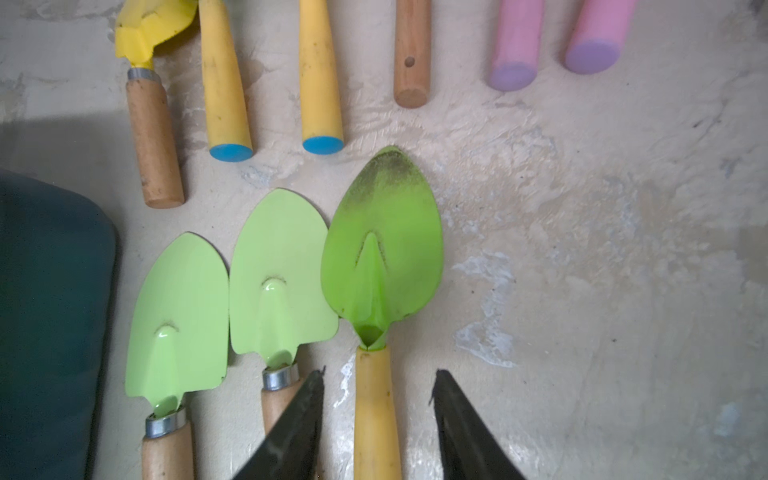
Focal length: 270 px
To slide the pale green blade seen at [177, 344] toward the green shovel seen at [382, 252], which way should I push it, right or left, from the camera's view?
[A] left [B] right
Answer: [B] right
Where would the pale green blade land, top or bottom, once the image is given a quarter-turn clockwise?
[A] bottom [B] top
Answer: [B] top
